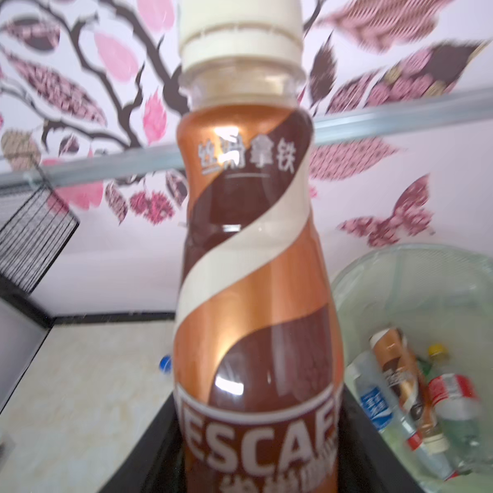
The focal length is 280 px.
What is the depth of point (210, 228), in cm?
6.9
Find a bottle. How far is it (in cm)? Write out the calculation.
Position in the image: (456, 401)
Opposite edges: (437, 415), (478, 399)
Apparent size = √((478 − 437)² + (415 − 399)²) = 44 px
Physical size ≈ 5.8 cm
Depth = focal length × physical size / apparent size = 280 × 5.8 / 44 = 36.9 cm
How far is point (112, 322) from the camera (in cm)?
75.2
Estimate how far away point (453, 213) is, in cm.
51.0
